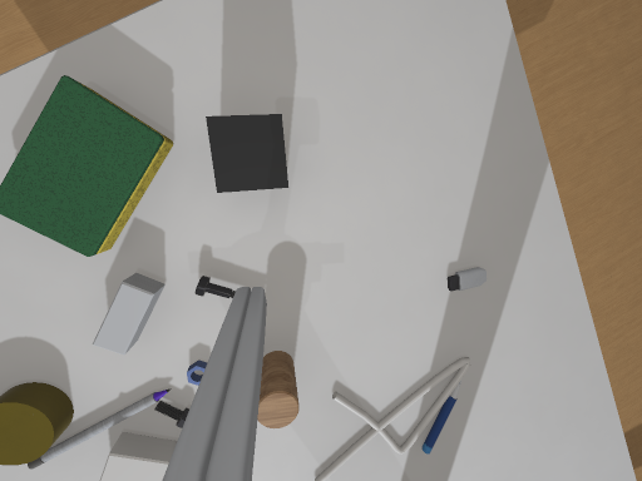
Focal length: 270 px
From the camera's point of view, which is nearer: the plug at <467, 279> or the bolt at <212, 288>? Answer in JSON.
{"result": "bolt"}
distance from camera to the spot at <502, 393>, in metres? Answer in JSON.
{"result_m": 0.295}
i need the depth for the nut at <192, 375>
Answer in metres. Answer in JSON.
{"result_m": 0.226}
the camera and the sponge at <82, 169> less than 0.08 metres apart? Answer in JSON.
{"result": false}
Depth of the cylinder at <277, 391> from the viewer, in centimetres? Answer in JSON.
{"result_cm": 19.1}
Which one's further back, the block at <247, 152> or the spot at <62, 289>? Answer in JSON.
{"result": "spot at <62, 289>"}
